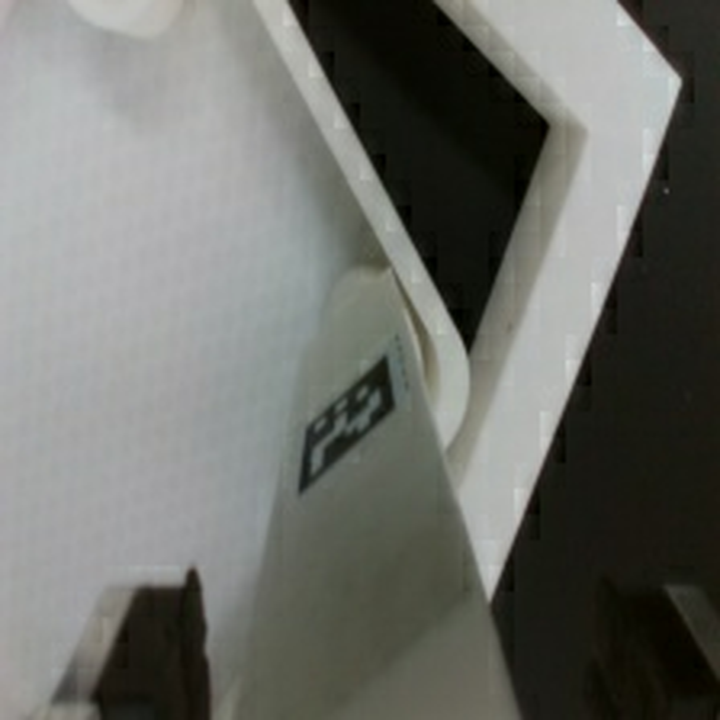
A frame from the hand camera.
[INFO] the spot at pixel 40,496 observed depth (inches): 7.2
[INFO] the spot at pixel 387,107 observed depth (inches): 6.6
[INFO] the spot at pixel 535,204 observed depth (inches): 6.6
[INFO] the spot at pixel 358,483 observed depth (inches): 3.1
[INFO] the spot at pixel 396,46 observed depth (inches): 6.5
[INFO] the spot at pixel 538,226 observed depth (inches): 6.3
